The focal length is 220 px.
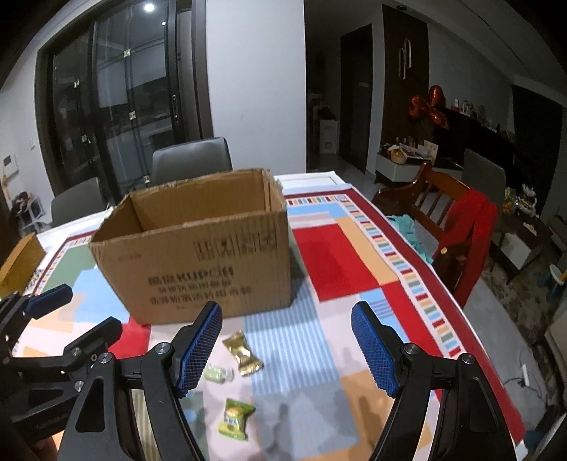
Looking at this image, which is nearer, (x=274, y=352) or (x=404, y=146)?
(x=274, y=352)

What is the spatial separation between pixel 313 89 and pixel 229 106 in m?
2.81

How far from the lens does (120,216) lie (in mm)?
248

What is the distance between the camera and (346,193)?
1.880 feet

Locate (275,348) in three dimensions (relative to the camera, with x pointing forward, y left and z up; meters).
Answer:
(0.247, 0.013, -0.127)

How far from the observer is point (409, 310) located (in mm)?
275

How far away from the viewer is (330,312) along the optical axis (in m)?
0.28

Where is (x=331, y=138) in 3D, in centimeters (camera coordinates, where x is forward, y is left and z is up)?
(320.8, -71.9, 171.4)

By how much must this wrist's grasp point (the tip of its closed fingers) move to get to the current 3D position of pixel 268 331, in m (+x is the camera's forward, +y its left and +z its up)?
(0.136, 0.024, -0.076)

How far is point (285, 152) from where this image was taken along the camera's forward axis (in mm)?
1349

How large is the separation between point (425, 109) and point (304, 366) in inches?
106.76

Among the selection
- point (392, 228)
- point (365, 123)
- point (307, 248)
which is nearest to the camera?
point (307, 248)

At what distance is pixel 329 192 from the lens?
577 millimetres

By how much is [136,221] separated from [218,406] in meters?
0.30

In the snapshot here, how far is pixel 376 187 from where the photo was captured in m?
2.35

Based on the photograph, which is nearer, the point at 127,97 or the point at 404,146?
the point at 127,97

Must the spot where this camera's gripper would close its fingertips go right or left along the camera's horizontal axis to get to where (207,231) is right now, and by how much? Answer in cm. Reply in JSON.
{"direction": "left", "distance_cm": 7.4}

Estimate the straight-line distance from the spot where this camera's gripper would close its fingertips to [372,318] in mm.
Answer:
52

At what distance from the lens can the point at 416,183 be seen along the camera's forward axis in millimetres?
683

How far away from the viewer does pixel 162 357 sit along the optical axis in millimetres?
65

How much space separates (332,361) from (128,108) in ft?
5.68

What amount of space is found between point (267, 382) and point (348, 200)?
0.46 metres

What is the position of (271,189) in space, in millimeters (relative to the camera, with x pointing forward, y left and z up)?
(277, 19, 71)

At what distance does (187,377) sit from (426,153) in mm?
2768

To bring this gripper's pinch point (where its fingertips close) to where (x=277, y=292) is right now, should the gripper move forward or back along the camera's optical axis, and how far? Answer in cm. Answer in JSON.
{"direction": "forward", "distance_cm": 13.4}

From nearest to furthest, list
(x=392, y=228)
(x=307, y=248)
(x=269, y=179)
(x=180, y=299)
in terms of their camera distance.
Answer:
(x=180, y=299) → (x=269, y=179) → (x=307, y=248) → (x=392, y=228)

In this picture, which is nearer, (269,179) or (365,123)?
(269,179)
